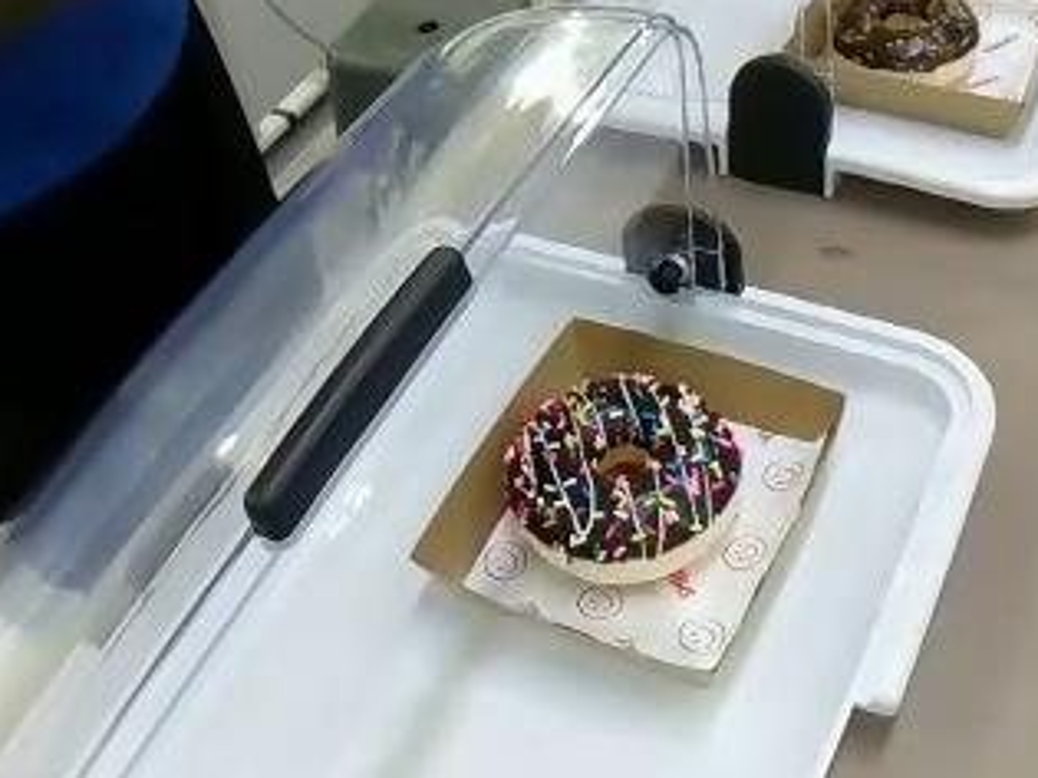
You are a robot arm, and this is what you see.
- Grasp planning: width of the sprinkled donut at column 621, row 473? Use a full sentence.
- A grasp on the sprinkled donut at column 621, row 473 requires a jaw opening of about 8.9 cm.
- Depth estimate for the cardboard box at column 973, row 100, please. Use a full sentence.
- The camera sees the cardboard box at column 973, row 100 at a depth of 60.7 cm.
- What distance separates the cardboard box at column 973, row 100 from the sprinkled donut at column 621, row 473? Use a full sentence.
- The distance separating the cardboard box at column 973, row 100 and the sprinkled donut at column 621, row 473 is roughly 31.6 cm.
